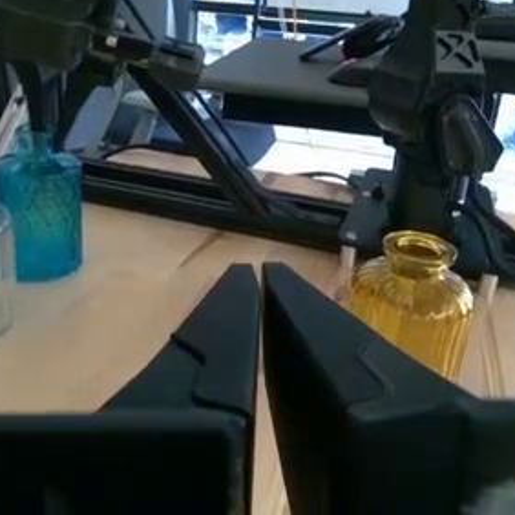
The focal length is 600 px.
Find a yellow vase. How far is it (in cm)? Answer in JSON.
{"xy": [408, 294], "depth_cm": 29.3}
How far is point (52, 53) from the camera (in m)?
0.33
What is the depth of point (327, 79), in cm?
91.1
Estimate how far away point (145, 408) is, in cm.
5.8
